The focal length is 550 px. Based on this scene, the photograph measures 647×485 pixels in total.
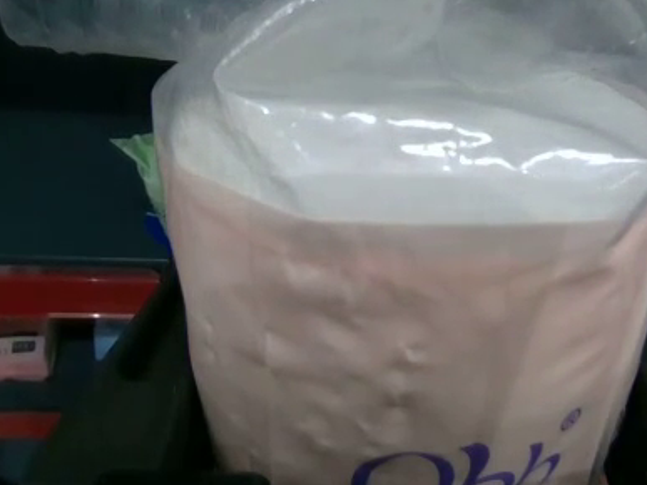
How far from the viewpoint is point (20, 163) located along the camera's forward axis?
414 mm

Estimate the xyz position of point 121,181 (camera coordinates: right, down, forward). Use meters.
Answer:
(-0.149, -0.045, 0.415)

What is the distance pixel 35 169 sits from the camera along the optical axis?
413mm

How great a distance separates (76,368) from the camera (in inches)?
29.55

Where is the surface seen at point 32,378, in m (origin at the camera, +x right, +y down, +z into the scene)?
(-0.379, 0.178, 0.739)

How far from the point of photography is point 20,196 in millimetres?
401

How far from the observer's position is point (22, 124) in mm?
430

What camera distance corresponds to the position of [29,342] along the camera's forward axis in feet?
2.420

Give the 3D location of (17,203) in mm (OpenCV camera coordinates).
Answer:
(-215, -28, 398)

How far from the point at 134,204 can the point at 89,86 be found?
0.389 ft

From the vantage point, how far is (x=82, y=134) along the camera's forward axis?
0.431 metres

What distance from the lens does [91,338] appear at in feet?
2.509

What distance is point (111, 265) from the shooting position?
380 mm
